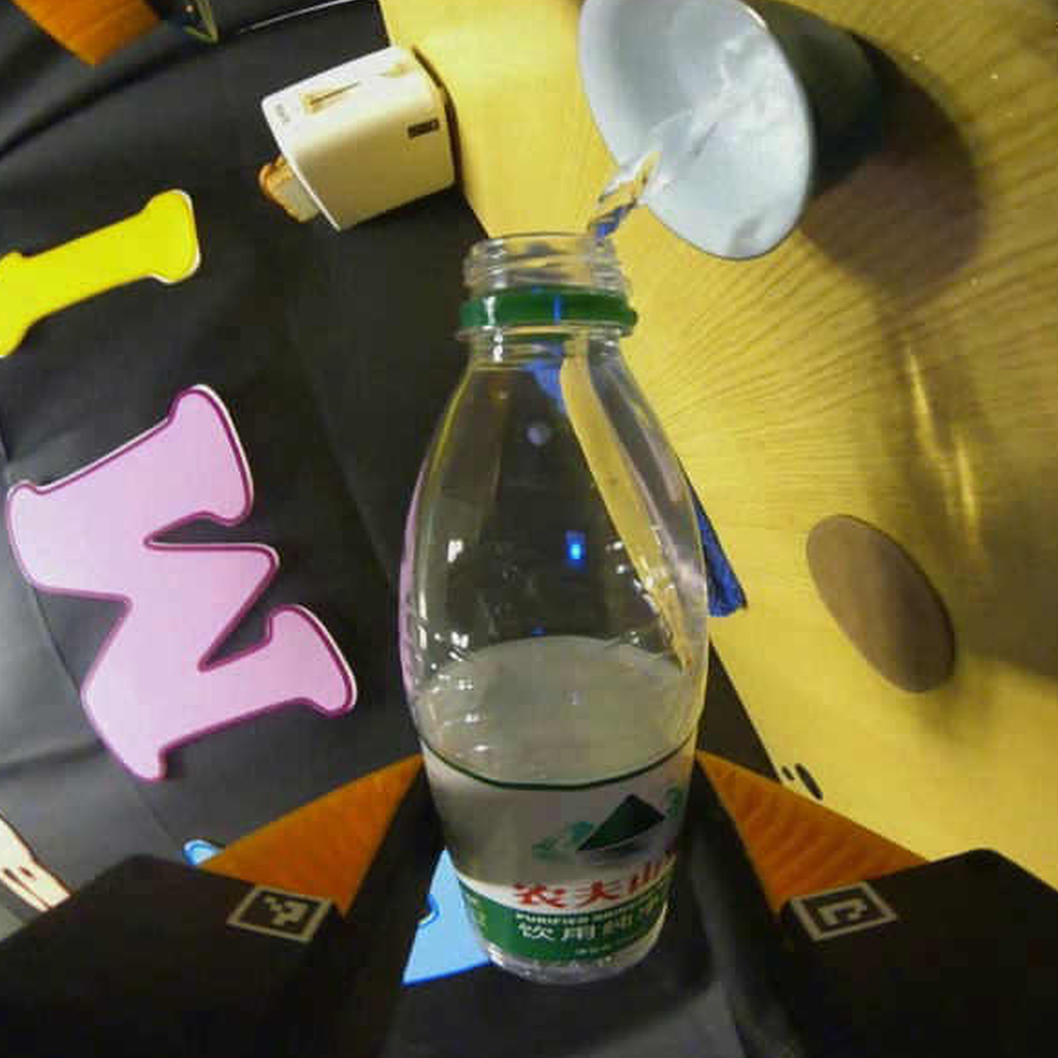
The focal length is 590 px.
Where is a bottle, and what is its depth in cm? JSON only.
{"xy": [556, 565], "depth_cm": 9.4}
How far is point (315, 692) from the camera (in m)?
0.462
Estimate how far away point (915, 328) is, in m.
0.133
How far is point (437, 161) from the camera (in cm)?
49.0
